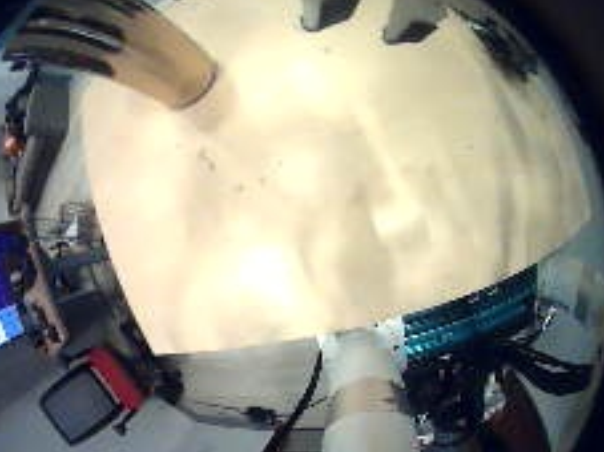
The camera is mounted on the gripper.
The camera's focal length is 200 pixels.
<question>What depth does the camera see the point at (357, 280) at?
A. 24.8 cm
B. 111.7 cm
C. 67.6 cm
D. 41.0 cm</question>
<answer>A.</answer>
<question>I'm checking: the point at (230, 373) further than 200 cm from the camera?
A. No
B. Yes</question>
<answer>A.</answer>
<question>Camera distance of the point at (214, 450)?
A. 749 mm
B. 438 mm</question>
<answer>A.</answer>
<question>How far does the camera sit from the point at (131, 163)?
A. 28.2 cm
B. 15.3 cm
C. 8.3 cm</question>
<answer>A.</answer>
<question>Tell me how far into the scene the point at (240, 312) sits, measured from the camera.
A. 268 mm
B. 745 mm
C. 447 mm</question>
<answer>A.</answer>
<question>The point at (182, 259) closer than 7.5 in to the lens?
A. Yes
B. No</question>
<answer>B.</answer>
